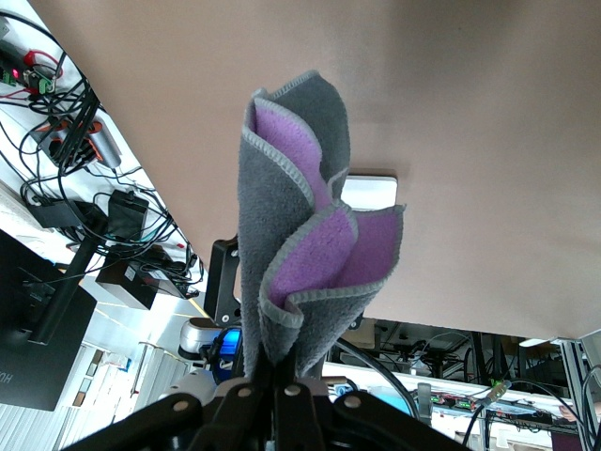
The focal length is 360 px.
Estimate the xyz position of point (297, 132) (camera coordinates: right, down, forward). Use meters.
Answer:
(-0.003, -0.042, 0.162)

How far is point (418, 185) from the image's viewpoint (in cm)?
60.2

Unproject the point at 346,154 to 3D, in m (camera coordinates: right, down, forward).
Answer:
(0.024, -0.040, 0.199)

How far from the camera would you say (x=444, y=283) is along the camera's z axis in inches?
34.17

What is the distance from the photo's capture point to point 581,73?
1.333 ft

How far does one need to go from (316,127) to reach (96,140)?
1.992 ft

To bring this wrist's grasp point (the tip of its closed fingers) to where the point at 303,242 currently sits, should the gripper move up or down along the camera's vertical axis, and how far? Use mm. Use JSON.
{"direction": "up", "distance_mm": 54}

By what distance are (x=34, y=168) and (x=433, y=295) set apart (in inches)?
39.14

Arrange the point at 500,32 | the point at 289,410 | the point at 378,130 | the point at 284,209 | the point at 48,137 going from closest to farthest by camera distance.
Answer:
the point at 289,410 < the point at 284,209 < the point at 500,32 < the point at 378,130 < the point at 48,137

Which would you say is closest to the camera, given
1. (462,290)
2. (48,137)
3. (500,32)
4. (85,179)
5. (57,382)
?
(500,32)

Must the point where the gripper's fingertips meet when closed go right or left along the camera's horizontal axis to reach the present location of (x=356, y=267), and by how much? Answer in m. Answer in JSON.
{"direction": "right", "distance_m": 0.034}

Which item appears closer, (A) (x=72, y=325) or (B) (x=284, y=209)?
(B) (x=284, y=209)

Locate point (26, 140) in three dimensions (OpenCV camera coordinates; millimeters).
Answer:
(-554, -174, 722)

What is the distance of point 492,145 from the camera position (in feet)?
1.67

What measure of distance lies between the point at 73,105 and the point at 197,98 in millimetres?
227

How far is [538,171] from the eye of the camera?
533mm

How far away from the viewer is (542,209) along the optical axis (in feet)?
1.96

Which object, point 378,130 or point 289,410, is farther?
point 378,130

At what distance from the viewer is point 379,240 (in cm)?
16.3

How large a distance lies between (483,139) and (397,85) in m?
0.15

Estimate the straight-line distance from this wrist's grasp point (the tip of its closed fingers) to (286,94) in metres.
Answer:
0.13

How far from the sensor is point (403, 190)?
2.032 feet

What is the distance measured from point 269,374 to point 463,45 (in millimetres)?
420

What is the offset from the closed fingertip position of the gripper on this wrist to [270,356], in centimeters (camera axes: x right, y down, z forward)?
(-0.2, -1.0, -2.4)

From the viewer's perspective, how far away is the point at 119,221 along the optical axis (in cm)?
88.4

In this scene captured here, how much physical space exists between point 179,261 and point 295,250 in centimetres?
102.3
